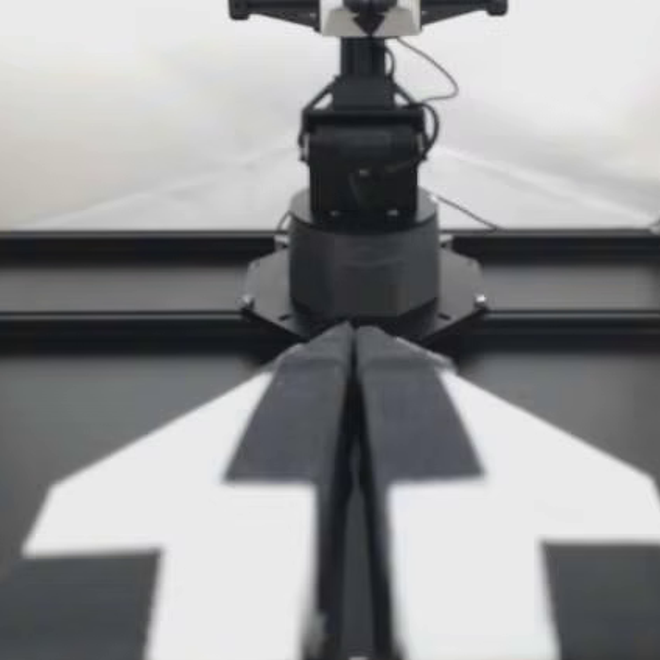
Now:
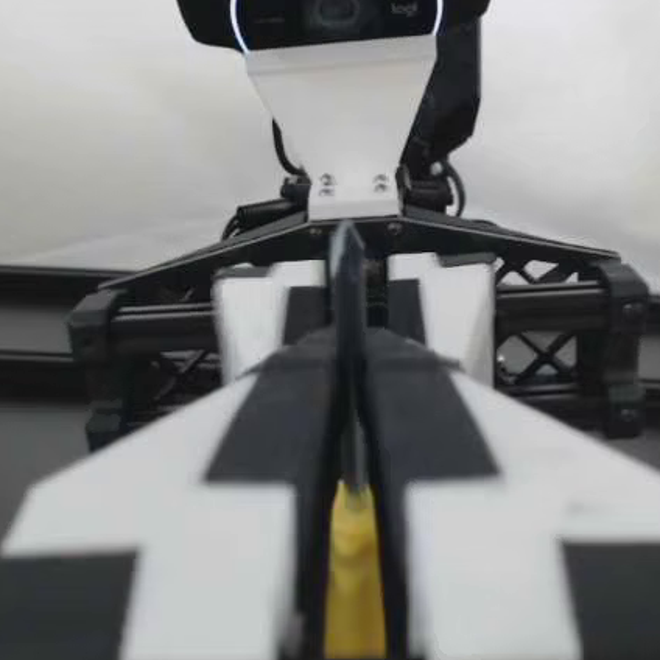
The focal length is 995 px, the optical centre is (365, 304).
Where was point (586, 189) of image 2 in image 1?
[562, 131]
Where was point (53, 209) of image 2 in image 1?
[75, 174]
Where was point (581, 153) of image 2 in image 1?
[556, 99]
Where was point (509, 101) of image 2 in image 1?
[489, 53]
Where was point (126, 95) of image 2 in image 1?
[135, 66]
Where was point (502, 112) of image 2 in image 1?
[482, 64]
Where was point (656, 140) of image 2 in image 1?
[624, 85]
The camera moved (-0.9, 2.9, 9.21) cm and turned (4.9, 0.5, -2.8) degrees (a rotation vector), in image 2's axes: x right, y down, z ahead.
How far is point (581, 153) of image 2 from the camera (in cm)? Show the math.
In image 1: (556, 99)
Lens distortion: small
Corrected for the turn = (556, 99) rotated by (-4.9, -0.5, 2.8) degrees = (552, 196)
Shift in y = 196 - 153 = 43 px
Pixels from centre = 196 - 304 = -108 px
Depth = (focal length × move down - pixels from centre × move ahead) / shift = (995 × 2.9 - (-108) × 9.21) / 43 = (2885.5 - (-994.68)) / 43 = 3880.18 / 43 = 90.2 cm
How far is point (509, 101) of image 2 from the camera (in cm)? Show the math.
In image 1: (489, 53)
Lens distortion: small
Corrected for the turn = (489, 53) rotated by (-4.9, -0.5, 2.8) degrees = (488, 148)
Shift in y = 148 - 101 = 47 px
Pixels from centre = 148 - 304 = -156 px
Depth = (focal length × move down - pixels from centre × move ahead) / shift = (995 × 2.9 - (-156) × 9.21) / 47 = (2885.5 - (-1436.76)) / 47 = 4322.26 / 47 = 92.0 cm
